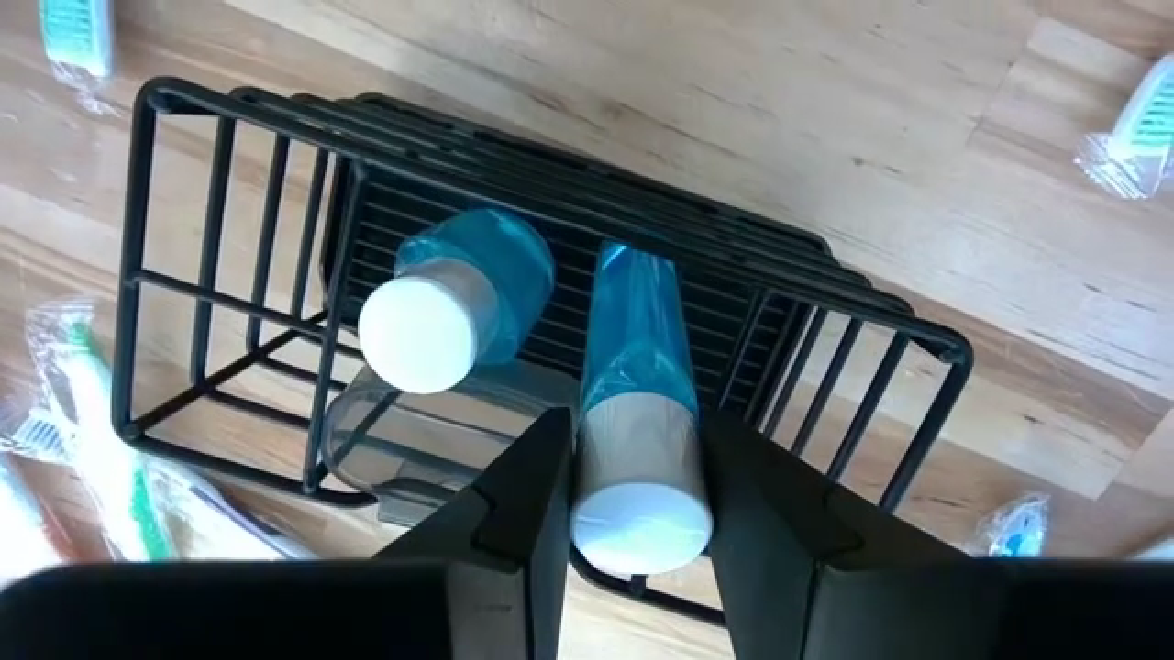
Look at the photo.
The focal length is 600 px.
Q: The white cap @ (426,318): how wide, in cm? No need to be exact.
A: 2 cm.
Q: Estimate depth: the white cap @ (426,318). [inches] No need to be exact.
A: 4 in.
